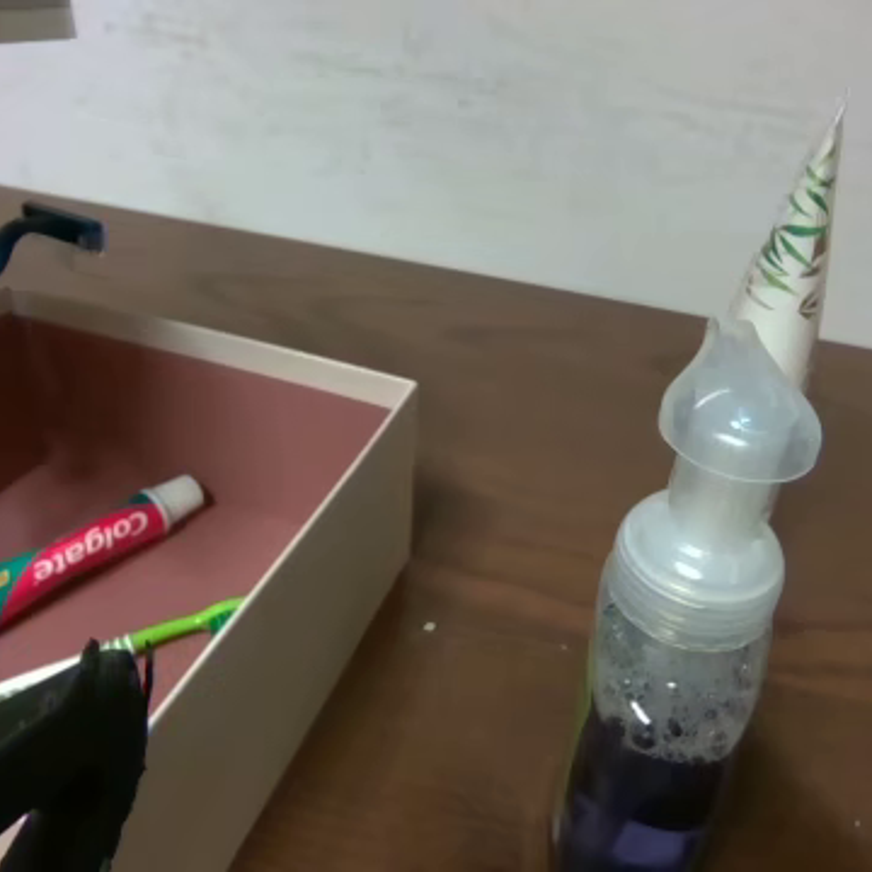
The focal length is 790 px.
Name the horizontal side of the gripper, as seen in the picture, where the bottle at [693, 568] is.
right
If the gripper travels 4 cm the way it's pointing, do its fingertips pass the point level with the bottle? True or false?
False
